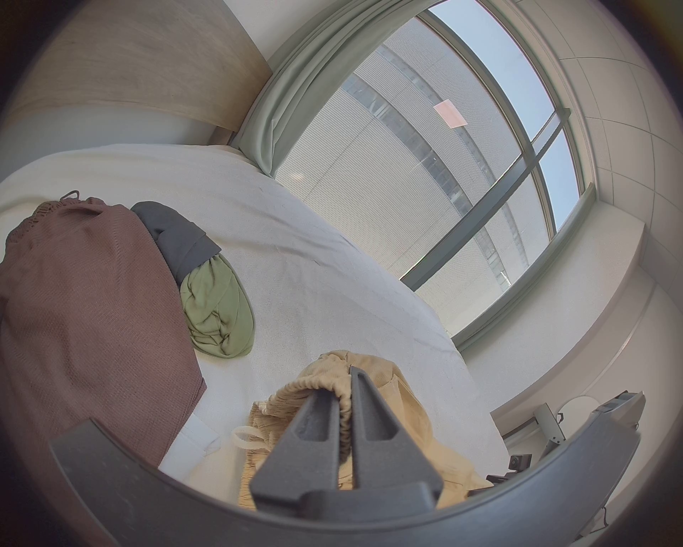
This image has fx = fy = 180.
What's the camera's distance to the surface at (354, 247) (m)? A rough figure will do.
Close to 1.09m.
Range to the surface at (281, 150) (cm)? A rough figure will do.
Looks like 86cm.
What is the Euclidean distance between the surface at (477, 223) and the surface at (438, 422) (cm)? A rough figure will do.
The distance is about 136cm.
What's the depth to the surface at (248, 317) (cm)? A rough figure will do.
The camera is 23cm from the surface at (248, 317).
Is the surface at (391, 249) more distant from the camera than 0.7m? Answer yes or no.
Yes
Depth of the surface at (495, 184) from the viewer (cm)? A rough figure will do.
114cm, roughly.
